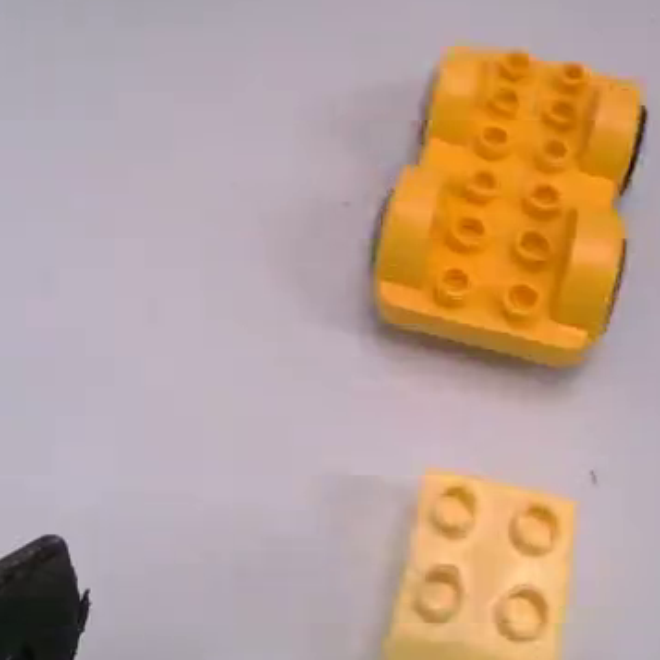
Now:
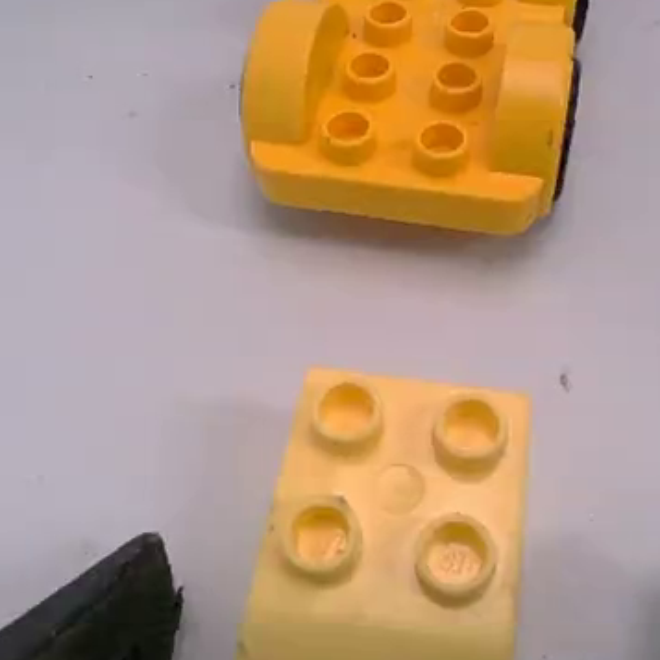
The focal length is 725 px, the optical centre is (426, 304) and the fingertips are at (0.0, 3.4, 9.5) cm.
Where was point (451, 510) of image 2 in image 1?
[522, 580]
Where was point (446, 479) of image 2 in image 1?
[519, 558]
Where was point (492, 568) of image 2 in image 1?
[546, 620]
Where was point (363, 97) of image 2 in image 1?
[463, 251]
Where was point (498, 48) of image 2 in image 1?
[565, 217]
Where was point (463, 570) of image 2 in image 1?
[527, 619]
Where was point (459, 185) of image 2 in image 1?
[533, 333]
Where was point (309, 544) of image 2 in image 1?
[429, 594]
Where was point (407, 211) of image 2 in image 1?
[490, 343]
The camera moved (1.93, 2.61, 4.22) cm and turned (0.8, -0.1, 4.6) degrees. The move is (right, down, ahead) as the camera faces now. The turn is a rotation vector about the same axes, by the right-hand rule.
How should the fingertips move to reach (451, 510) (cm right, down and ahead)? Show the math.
Same point in image 1: (522, 580)
Lens distortion: small
With the camera's turn undone = (522, 580) rotated by (-0.8, 0.1, -4.6) degrees = (546, 583)
Shift in x = 546 - 451 = 95 px
Pixels from centre = 546 - 426 = 120 px
Depth = (focal length × move right - pixels from centre × move ahead) / shift = (725 × 1.93 - 120 × 4.22) / 95 = (1399.25 - 506.4) / 95 = 892.85 / 95 = 9.4 cm
Right of the camera = (x - centre x) × depth / focal length = (451 - 426) × 9.4 / 725 = 0.3 cm
Down from the camera = (y - centre y) × depth / focal length = (510 - 304) × 9.4 / 725 = 2.7 cm
Offset = (right, down, depth) - fingertips = (0.3, 2.7, 9.4) - (0.0, 3.4, 9.5) = (0.3, -0.7, -0.1) cm
Between the fingers? yes
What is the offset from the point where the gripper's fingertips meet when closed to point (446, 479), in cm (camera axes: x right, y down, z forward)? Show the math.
Same point in image 1: (519, 558)
Lens distortion: small
With the camera's turn undone = (519, 558) rotated by (-0.8, 0.1, -4.6) degrees = (541, 561)
Shift in x = 541 - 446 = 95 px
Pixels from centre = 541 - 426 = 115 px
Depth = (focal length × move right - pixels from centre × move ahead) / shift = (725 × 1.93 - 115 × 4.22) / 95 = (1399.25 - 485.3) / 95 = 913.95 / 95 = 9.6 cm
Right of the camera = (x - centre x) × depth / focal length = (446 - 426) × 9.6 / 725 = 0.3 cm
Down from the camera = (y - centre y) × depth / focal length = (479 - 304) × 9.6 / 725 = 2.3 cm
Offset = (right, down, depth) - fingertips = (0.3, 2.3, 9.6) - (0.0, 3.4, 9.5) = (0.3, -1.1, 0.1) cm
Between the fingers? maybe
